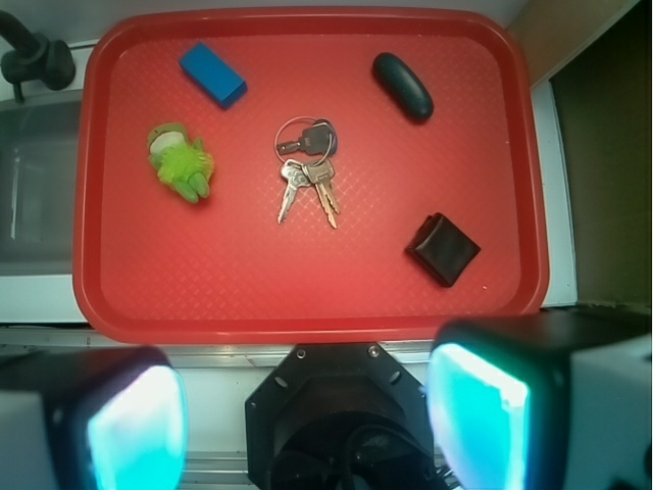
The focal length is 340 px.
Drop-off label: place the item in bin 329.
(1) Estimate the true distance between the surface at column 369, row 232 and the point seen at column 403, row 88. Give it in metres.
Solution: 0.134 m
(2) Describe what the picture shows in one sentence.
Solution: A red tray holds a bunch of keys, a blue block, a green frog-like toy, a dark rounded object and a dark boxy object, with parts of a gripper visible below.
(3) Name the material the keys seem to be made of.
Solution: Mostly metal
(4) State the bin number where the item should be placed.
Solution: The item should be placed in bin 329.
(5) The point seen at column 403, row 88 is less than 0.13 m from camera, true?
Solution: no
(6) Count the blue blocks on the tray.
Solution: There is one blue block on the tray.
